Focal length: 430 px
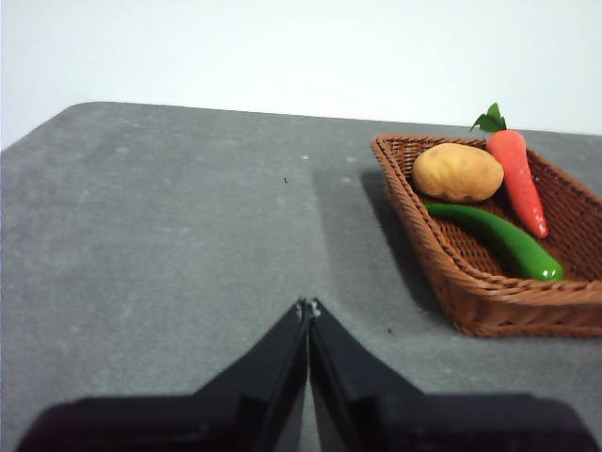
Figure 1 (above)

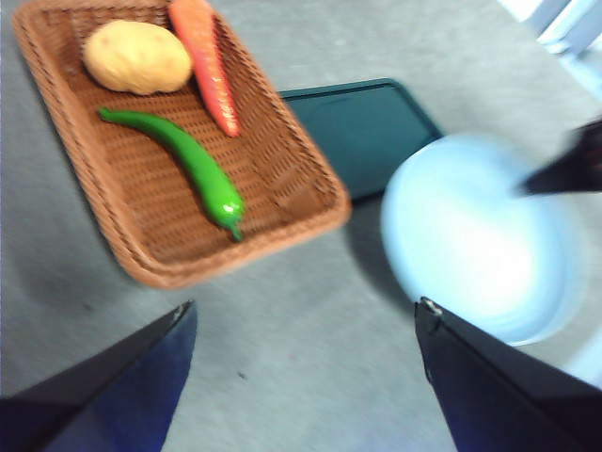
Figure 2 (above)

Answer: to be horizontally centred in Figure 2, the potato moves right.
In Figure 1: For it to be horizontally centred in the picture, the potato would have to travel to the left.
